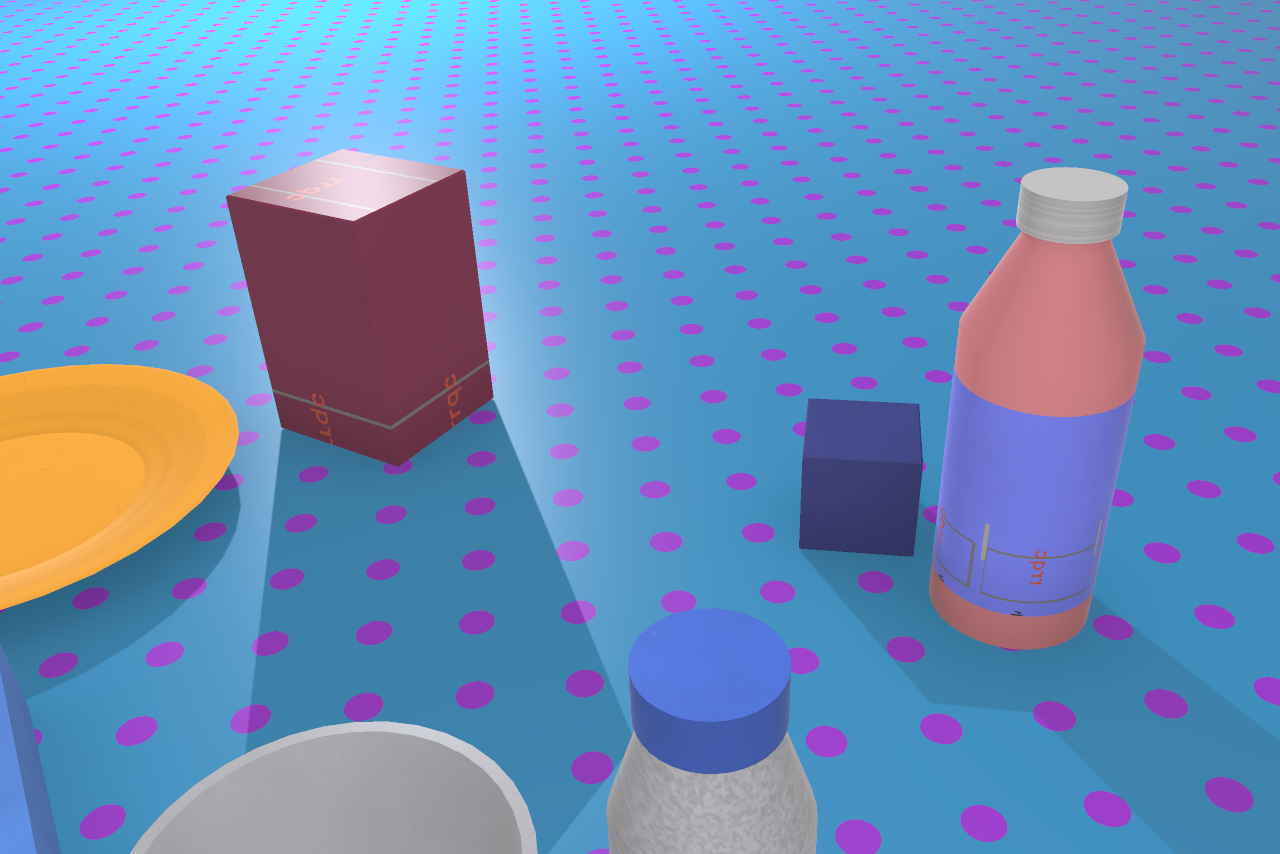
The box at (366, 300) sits 468 mm from the camera.
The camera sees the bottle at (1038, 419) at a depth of 347 mm.
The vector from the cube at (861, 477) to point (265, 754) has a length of 248 mm.
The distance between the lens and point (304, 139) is 956 mm.
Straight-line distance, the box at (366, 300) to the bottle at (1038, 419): 269 mm.
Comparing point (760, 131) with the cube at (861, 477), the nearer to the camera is the cube at (861, 477).
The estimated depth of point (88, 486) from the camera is 501 mm.
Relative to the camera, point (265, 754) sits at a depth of 248 mm.
